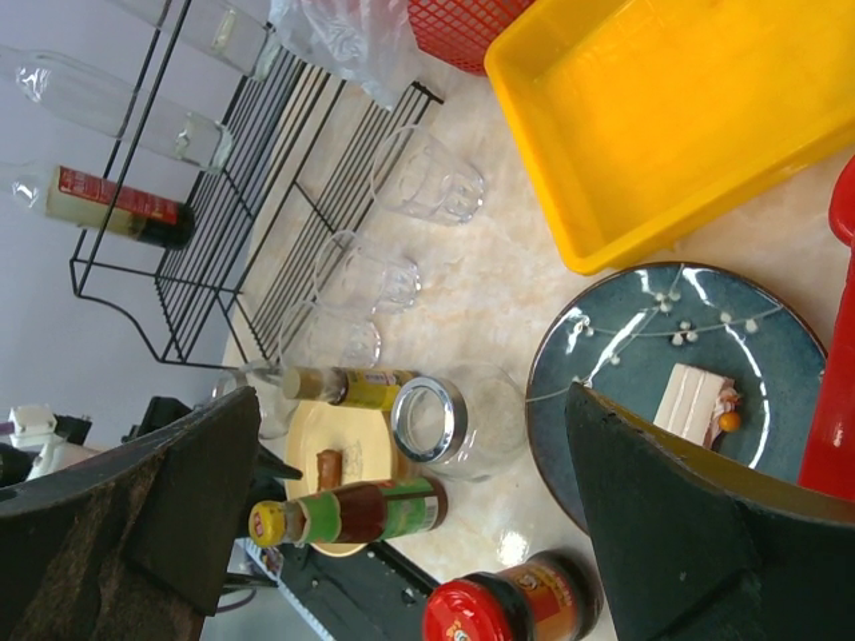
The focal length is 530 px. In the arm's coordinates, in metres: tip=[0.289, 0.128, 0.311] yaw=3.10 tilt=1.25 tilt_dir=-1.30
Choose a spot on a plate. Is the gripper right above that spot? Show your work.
Plate: pixel (612, 341)
Going straight down, the gripper lands at: (707, 434)
Offset right in the picture ≈ -0.057 m
Offset up in the picture ≈ 0.074 m
Picture right, in the arm's axes = (cos(yaw), sin(yaw)) = (cos(3.10), sin(3.10)) = (-0.999, 0.042)
Picture up, in the arm's axes = (-sin(yaw), cos(yaw)) = (-0.042, -0.999)
Move = offset right × picture right + offset up × picture up = -0.057 × (-0.999, 0.042) + 0.074 × (-0.042, -0.999) = (0.054, -0.076) m
Goal = tip + move = (0.289, 0.128) + (0.054, -0.076) = (0.343, 0.052) m
Length of the move = √(0.054² + (-0.076)²) = 0.093 m
Lined up (within 0.02 m)? 0.093 ≥ 0.02, so no
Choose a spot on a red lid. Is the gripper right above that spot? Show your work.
Red lid: pixel (461, 610)
Going straight down, the gripper lands at: (707, 434)
Offset right in the picture ≈ -0.120 m
Offset up in the picture ≈ -0.108 m
Picture right, in the arm's axes = (cos(yaw), sin(yaw)) = (cos(3.10), sin(3.10)) = (-0.999, 0.042)
Picture up, in the arm's axes = (-sin(yaw), cos(yaw)) = (-0.042, -0.999)
Move = offset right × picture right + offset up × picture up = -0.120 × (-0.999, 0.042) + (-0.108) × (-0.042, -0.999) = (0.124, 0.103) m
Goal = tip + move = (0.289, 0.128) + (0.124, 0.103) = (0.413, 0.231) m
Length of the move = √(0.124² + 0.103²) = 0.161 m
Lined up (within 0.02 m)? 0.161 ≥ 0.02, so no
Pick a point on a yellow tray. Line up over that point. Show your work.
Yellow tray: pixel (657, 112)
Going straight down, the gripper lands at: (707, 434)
Offset right in the picture ≈ -0.003 m
Offset up in the picture ≈ 0.255 m
Picture right, in the arm's axes = (cos(yaw), sin(yaw)) = (cos(3.10), sin(3.10)) = (-0.999, 0.042)
Picture up, in the arm's axes = (-sin(yaw), cos(yaw)) = (-0.042, -0.999)
Move = offset right × picture right + offset up × picture up = -0.003 × (-0.999, 0.042) + 0.255 × (-0.042, -0.999) = (-0.008, -0.255) m
Goal = tip + move = (0.289, 0.128) + (-0.008, -0.255) = (0.281, -0.127) m
Length of the move = √((-0.008)² + (-0.255)²) = 0.255 m
Lined up before moving (within 0.02 m)? 0.255 ≥ 0.02, so no
